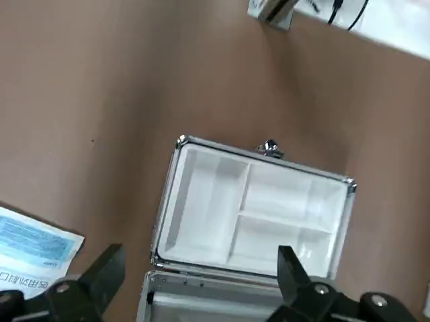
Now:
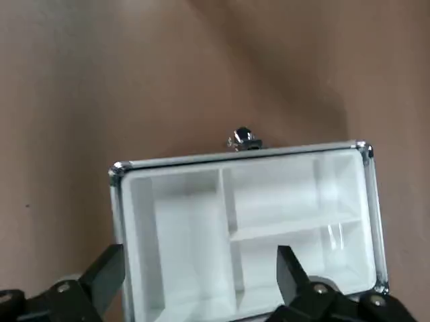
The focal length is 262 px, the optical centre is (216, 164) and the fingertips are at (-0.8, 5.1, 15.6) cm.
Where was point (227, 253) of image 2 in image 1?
[231, 224]
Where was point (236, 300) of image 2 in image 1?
[226, 257]
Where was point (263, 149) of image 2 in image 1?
[282, 159]
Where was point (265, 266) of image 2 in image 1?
[252, 242]
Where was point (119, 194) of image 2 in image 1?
[178, 156]
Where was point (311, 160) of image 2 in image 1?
[311, 180]
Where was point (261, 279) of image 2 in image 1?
[247, 250]
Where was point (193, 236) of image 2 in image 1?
[211, 203]
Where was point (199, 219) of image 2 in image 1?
[219, 193]
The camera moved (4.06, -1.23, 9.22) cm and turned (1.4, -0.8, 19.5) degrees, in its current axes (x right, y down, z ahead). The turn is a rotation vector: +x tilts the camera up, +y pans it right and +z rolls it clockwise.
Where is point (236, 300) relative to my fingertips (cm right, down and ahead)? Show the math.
In image 1: (226, 257)
Lens distortion: small
Without the rotation = (226, 257) rotated by (-1.4, 0.8, -19.5) degrees = (262, 255)
Shift in y = 255 - 300 = -45 px
Pixels from centre = 255 - 164 = 91 px
Depth = (focal length * move down - pixels from centre * move ahead) / shift = (262 * (-1.23) - 91 * 9.22) / (-45) = (-322.26 - 839.02) / (-45) = -1161.28 / (-45) = 25.8 cm
Right of the camera ≈ 2.0 cm
Down from the camera ≈ 13.6 cm
Offset = (right, down, depth) - fingertips = (2.0, 13.6, 25.8) - (-0.8, 5.1, 15.6) = (2.8, 8.5, 10.2) cm
Between the fingers? no
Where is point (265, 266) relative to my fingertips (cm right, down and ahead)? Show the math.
In image 1: (252, 242)
Lens distortion: small
Without the rotation = (252, 242) rotated by (-1.4, 0.8, -19.5) degrees = (281, 232)
Shift in y = 232 - 266 = -34 px
Pixels from centre = 232 - 164 = 68 px
Depth = (focal length * move down - pixels from centre * move ahead) / shift = (262 * (-1.23) - 68 * 9.22) / (-34) = (-322.26 - 626.96) / (-34) = -949.22 / (-34) = 27.9 cm
Right of the camera ≈ 5.3 cm
Down from the camera ≈ 11.0 cm
Offset = (right, down, depth) - fingertips = (5.3, 11.0, 27.9) - (-0.8, 5.1, 15.6) = (6.1, 5.9, 12.3) cm
Between the fingers? no
